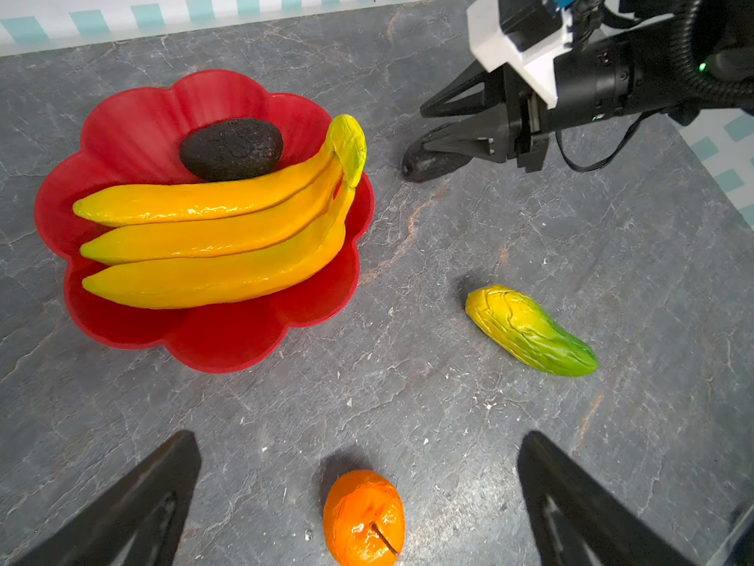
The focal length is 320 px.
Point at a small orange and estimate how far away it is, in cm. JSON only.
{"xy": [362, 512], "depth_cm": 22.7}
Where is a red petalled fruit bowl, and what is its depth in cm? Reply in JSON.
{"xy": [218, 338], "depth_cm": 24.6}
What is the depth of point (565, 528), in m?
0.071
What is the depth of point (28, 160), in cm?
29.2
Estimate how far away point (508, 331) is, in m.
0.301
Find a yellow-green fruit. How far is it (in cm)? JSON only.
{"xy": [507, 314], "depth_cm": 29.8}
